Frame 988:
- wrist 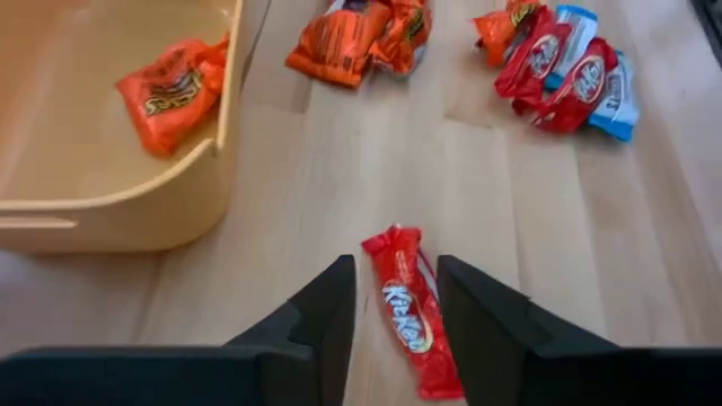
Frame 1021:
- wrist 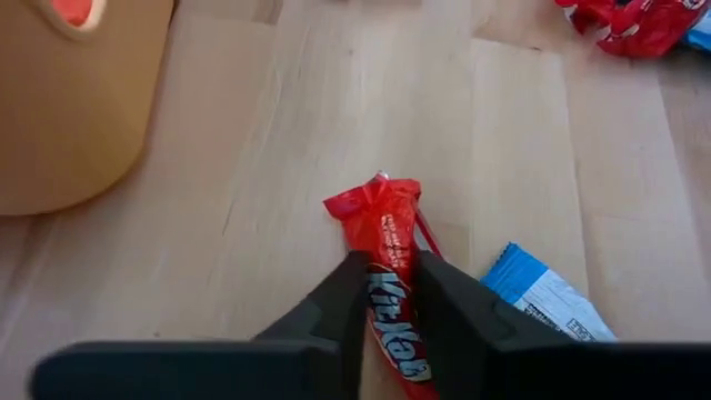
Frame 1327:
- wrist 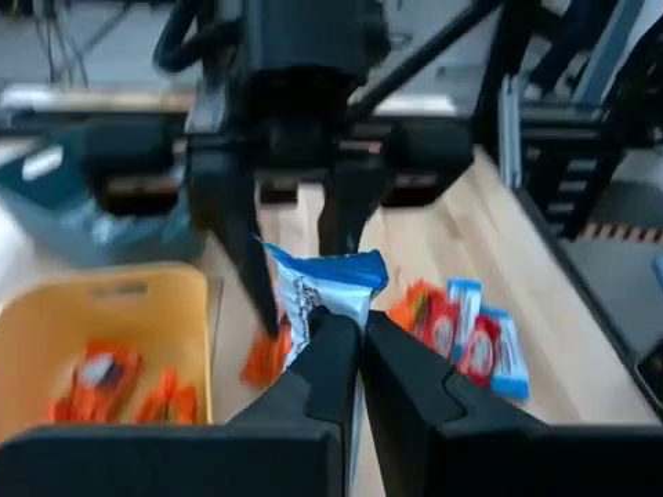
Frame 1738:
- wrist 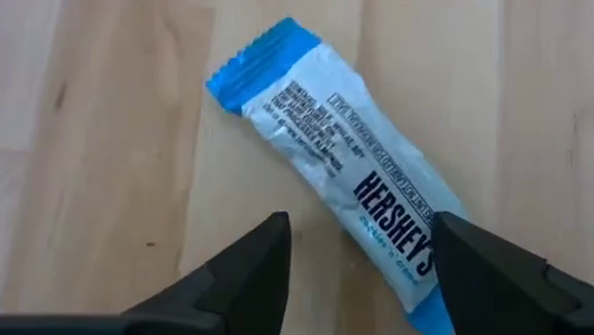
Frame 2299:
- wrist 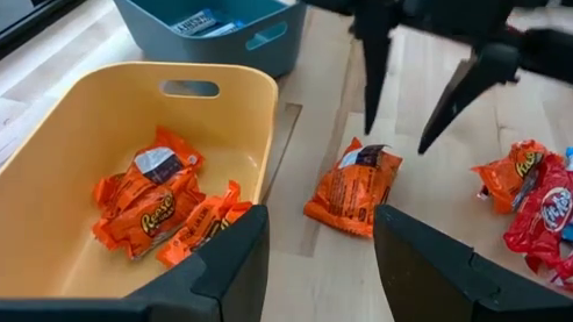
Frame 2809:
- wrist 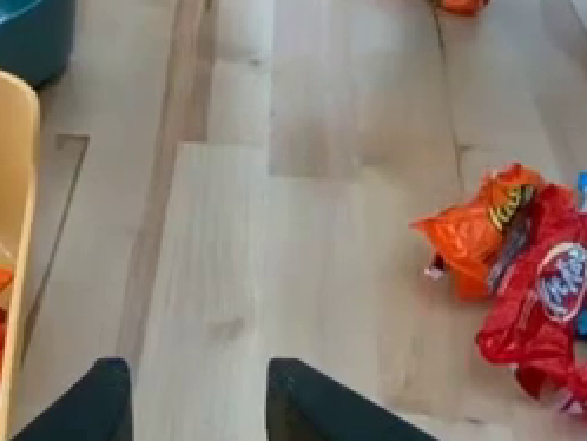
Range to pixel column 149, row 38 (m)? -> Approximately 0.438 m
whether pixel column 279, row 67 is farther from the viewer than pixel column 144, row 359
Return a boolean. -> True
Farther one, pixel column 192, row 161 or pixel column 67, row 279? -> Pixel column 192, row 161
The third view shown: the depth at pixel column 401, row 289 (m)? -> Approximately 0.455 m
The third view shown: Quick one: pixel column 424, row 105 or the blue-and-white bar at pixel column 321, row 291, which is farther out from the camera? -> Pixel column 424, row 105
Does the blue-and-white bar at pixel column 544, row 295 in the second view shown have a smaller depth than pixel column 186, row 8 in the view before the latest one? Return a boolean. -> True
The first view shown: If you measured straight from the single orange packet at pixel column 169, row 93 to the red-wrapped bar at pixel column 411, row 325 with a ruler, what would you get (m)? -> Approximately 0.175 m
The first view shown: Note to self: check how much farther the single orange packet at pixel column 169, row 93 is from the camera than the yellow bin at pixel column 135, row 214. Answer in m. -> Approximately 0.074 m
